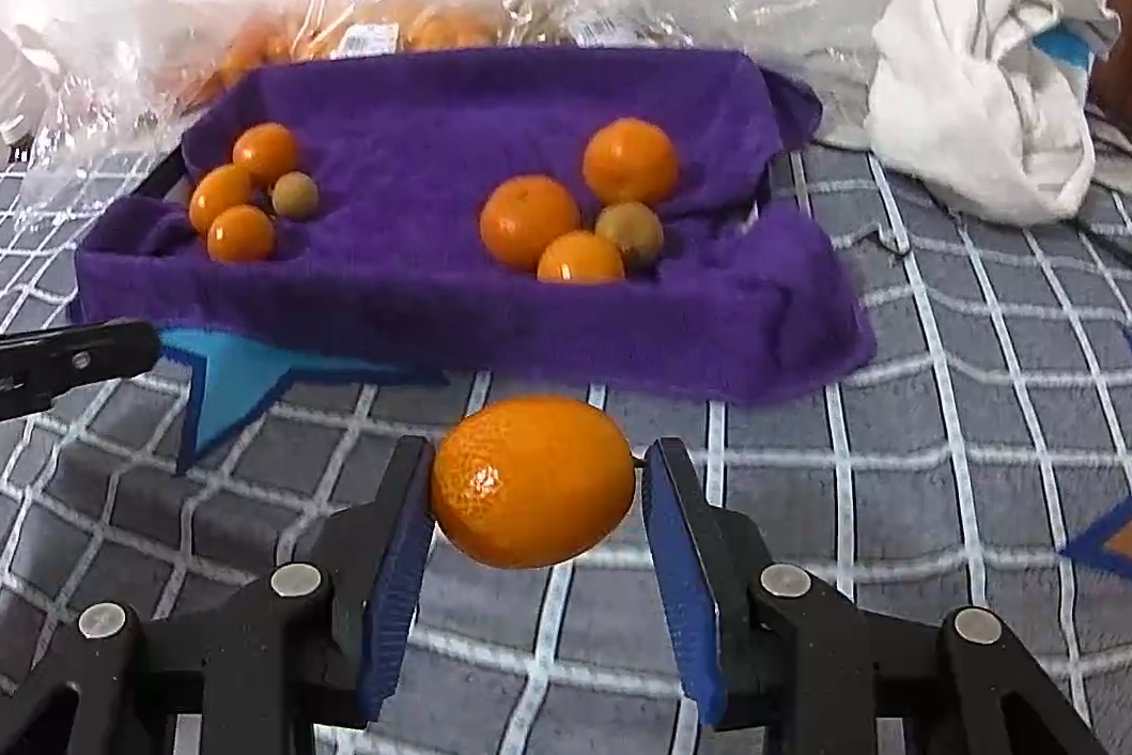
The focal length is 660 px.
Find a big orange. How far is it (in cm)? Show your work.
Location: (631, 156)
Opposite edges: (583, 161), (678, 161)
Size in pixels = 678 − 583 = 95 px
Real size ≈ 4.2 cm
Distance from the camera = focal length × real size ÷ size in pixels = 660 × 4.2 ÷ 95 = 29.2 cm
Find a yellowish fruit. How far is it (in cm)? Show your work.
Location: (631, 229)
Opposite edges: (609, 206), (657, 258)
Size in pixels = √((657 − 609)² + (258 − 206)²) = 71 px
Real size ≈ 2.8 cm
Distance from the camera = focal length × real size ÷ size in pixels = 660 × 2.8 ÷ 71 = 26.0 cm
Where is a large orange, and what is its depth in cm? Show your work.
Location: (536, 475)
Opposite edges: (432, 481), (634, 481)
Size in pixels = 634 − 432 = 202 px
Real size ≈ 3.5 cm
Distance from the camera = focal length × real size ÷ size in pixels = 660 × 3.5 ÷ 202 = 11.4 cm
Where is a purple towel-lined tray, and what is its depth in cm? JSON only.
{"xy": [749, 310], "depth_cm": 20.8}
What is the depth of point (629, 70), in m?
0.36
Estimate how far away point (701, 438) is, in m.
0.21
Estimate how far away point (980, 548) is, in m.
0.15
